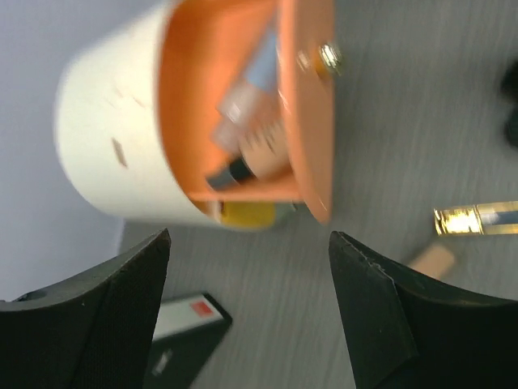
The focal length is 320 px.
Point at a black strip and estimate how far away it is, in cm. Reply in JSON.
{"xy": [238, 169], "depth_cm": 24.3}
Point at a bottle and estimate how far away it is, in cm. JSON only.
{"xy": [251, 97], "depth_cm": 24.2}
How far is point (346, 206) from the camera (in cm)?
39.8
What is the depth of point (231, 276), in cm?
48.4
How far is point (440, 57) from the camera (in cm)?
35.6
